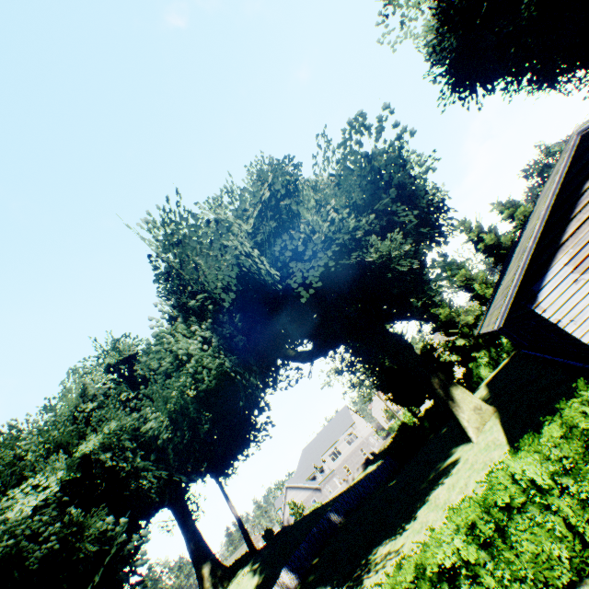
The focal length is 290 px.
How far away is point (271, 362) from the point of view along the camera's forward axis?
79.4 feet

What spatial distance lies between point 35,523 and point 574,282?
2783 centimetres

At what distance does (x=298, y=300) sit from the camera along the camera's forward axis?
602 inches

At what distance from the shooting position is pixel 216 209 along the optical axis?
13164mm

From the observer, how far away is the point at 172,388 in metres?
26.0

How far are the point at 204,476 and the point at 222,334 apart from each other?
19925 mm

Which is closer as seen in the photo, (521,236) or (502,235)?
(521,236)

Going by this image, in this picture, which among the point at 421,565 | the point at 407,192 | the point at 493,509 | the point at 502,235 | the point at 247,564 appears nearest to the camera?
the point at 493,509

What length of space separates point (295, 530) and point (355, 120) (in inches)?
1441

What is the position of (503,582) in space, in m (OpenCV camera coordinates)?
(3.84, 5.28, 5.41)

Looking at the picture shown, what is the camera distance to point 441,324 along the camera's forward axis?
34531mm

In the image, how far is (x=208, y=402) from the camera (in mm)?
27859

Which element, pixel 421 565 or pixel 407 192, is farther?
pixel 407 192

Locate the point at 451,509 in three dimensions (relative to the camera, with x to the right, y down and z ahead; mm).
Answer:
(3569, 4888, 6699)

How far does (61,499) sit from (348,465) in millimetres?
54227

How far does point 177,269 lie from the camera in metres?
11.6

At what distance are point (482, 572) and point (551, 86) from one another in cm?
3744

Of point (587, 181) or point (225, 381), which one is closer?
point (587, 181)

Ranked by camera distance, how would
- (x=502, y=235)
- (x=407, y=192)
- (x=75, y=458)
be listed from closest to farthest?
(x=407, y=192)
(x=75, y=458)
(x=502, y=235)

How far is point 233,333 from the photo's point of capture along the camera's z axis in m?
18.5

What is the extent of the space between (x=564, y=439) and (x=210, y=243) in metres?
14.3

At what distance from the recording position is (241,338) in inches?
778

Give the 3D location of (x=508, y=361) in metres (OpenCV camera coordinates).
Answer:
(20.18, 6.29, 27.78)
